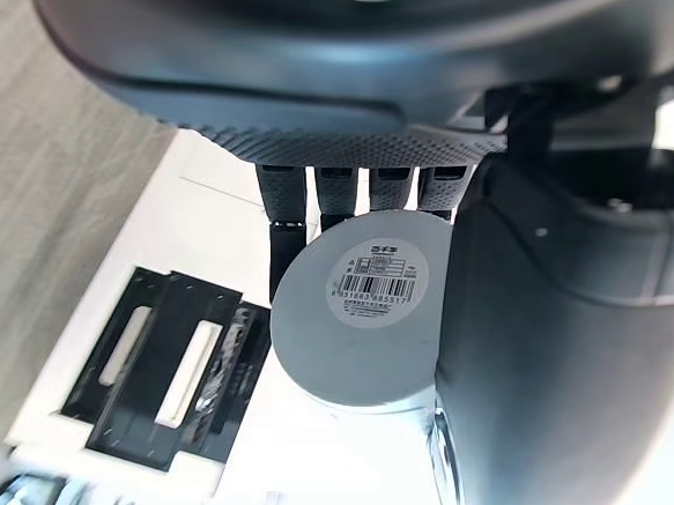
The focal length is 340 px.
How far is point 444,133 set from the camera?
70mm

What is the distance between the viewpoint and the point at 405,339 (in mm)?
96

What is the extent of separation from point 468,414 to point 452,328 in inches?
0.65

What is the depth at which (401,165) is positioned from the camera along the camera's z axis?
98 mm

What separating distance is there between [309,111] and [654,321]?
56 millimetres

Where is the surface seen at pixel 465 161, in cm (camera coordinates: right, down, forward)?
(3.5, -2.5, 9.3)

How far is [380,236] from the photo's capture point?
120 mm

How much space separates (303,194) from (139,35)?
3.45 inches

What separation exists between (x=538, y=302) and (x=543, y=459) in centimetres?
2.6

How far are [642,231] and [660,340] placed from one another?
0.014m

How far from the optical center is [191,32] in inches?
1.77

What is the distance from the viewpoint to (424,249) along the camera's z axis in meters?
0.111

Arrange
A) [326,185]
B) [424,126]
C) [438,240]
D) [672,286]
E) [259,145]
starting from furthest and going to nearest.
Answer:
[326,185] → [438,240] → [259,145] → [424,126] → [672,286]

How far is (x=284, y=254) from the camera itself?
143 millimetres

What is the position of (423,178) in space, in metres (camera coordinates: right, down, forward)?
(0.033, -0.028, 0.130)

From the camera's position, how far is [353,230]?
12.8cm

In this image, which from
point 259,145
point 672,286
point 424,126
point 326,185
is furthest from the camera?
point 326,185

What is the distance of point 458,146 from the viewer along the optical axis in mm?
80

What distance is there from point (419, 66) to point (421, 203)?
0.098 m

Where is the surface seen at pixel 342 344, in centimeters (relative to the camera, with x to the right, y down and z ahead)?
(0.2, 2.8, 10.3)

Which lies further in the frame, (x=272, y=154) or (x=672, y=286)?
(x=272, y=154)

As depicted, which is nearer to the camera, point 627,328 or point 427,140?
point 627,328

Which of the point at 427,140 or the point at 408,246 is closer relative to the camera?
the point at 427,140
